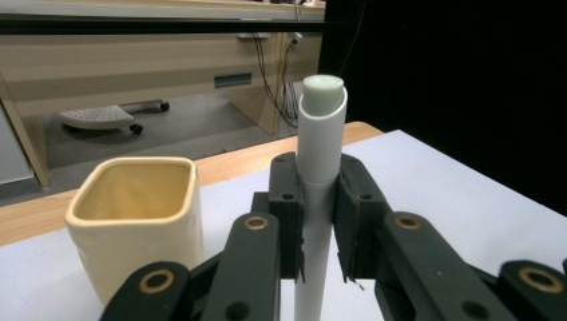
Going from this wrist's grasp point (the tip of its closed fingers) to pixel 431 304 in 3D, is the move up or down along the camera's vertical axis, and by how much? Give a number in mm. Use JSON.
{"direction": "down", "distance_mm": 16}

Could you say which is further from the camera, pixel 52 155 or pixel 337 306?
pixel 52 155

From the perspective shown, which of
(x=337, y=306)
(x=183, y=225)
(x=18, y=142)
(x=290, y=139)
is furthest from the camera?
(x=18, y=142)

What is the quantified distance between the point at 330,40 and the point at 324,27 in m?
0.14

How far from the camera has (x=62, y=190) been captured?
1.23m

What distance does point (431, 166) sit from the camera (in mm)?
512

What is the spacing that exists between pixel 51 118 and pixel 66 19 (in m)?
1.23

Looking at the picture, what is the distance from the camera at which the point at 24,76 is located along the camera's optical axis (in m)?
1.03

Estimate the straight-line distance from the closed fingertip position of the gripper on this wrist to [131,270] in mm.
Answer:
176

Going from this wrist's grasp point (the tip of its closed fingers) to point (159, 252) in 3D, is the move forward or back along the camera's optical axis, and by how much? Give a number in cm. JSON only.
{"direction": "forward", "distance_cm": 9.5}

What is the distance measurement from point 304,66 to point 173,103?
100.0 centimetres

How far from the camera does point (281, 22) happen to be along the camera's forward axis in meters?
1.14

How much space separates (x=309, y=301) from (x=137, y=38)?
1.34 metres

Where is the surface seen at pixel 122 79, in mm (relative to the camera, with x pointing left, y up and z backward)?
(684, 344, -1222)

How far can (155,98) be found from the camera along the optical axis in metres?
1.34

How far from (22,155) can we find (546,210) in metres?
1.57

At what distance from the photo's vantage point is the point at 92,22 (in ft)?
2.63

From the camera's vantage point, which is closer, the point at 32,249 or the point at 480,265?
the point at 32,249

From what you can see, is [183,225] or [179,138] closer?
[183,225]

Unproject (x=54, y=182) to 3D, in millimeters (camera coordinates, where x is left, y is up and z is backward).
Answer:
(1007, -95, -1261)

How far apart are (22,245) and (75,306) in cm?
10.7

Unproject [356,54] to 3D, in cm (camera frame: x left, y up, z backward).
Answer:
(-35.4, 52.1, -141.4)

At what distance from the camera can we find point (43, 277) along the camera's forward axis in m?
0.27

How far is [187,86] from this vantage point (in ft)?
4.60

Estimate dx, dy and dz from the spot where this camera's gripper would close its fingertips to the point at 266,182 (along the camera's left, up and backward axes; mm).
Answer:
(35, -24, -311)

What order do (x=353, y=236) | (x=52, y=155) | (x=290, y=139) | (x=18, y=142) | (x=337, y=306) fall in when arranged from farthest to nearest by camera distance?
1. (x=52, y=155)
2. (x=18, y=142)
3. (x=290, y=139)
4. (x=337, y=306)
5. (x=353, y=236)

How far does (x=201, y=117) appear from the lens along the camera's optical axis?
77.35 inches
